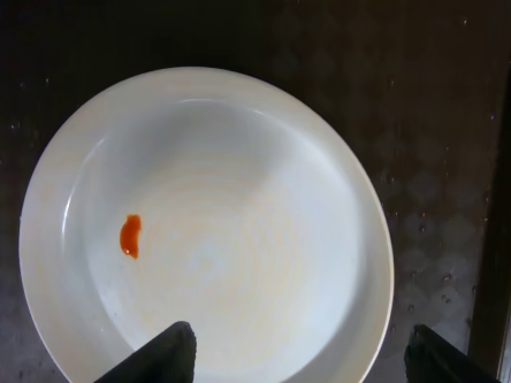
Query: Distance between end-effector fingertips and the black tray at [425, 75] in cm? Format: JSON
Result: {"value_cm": 13.6}
